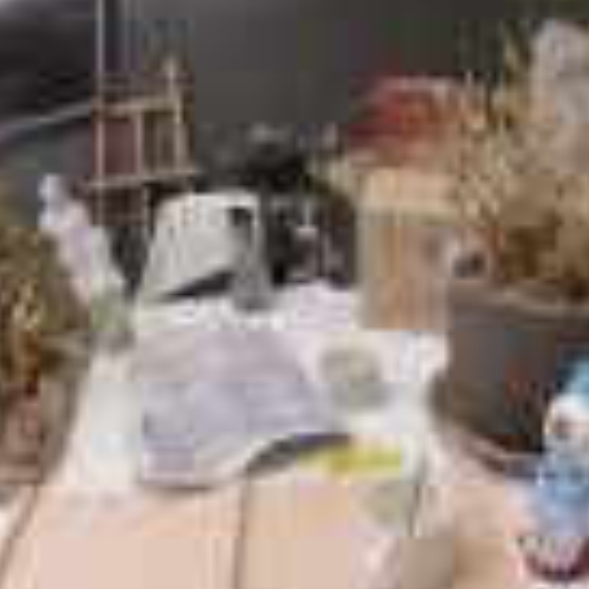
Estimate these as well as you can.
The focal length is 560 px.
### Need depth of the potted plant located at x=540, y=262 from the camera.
~58.1 cm.

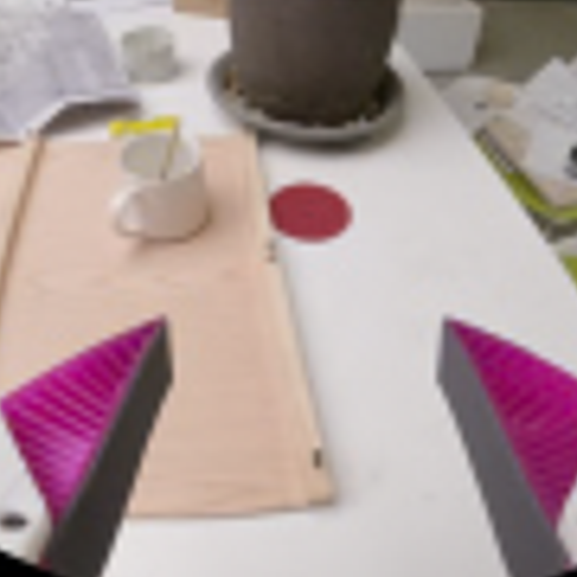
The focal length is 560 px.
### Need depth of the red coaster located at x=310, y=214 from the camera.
~60.5 cm.

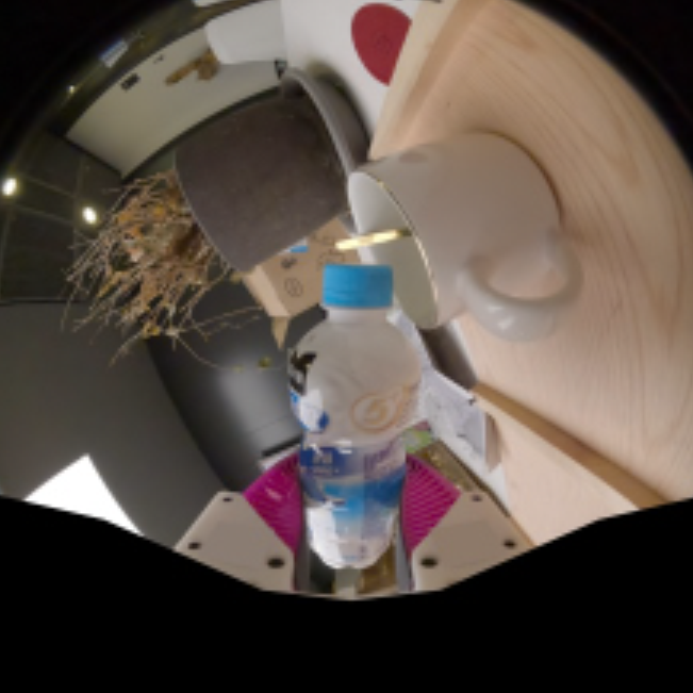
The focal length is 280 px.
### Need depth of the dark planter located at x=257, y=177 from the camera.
~23.7 cm.

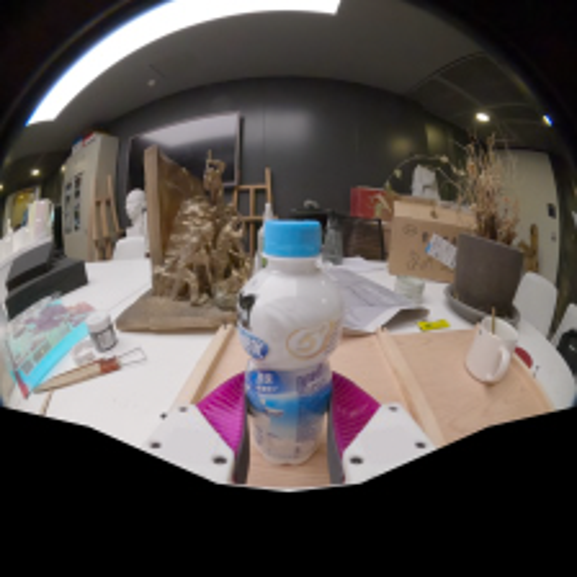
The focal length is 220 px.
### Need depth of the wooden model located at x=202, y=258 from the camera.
~41.4 cm.

